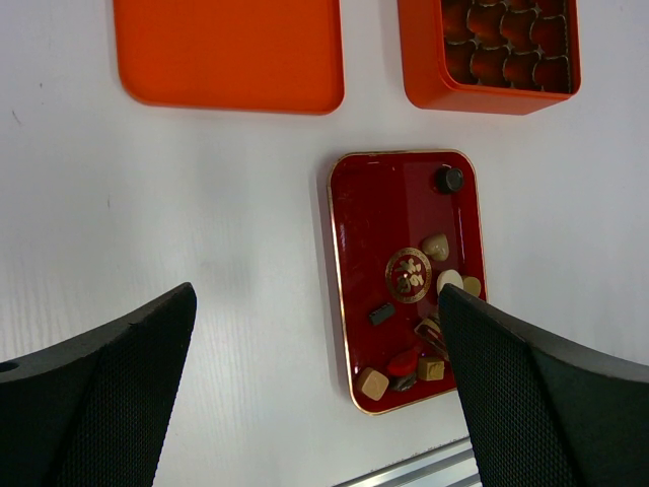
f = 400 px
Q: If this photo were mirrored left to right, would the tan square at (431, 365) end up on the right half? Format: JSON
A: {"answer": "no"}
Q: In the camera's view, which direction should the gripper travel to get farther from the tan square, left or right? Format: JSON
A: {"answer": "left"}
